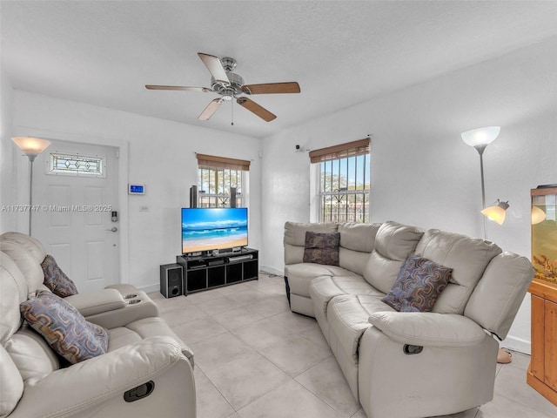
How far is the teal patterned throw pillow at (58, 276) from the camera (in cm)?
188.5
